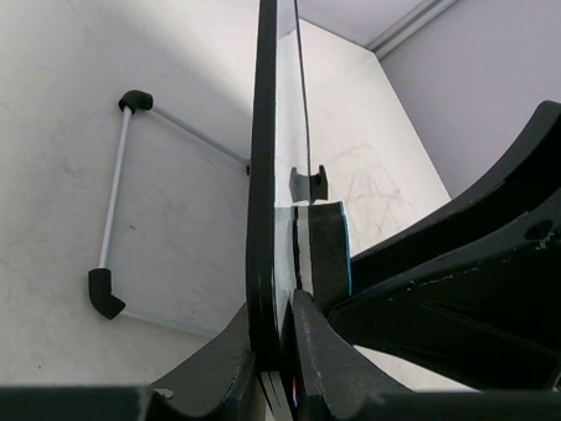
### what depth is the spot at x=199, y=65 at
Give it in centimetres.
42.1

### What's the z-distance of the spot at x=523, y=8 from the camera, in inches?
28.3

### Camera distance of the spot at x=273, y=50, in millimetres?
139

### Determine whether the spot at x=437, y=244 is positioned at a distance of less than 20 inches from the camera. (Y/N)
Y

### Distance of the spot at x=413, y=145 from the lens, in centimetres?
73.7

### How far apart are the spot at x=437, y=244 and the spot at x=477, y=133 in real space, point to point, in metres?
0.656

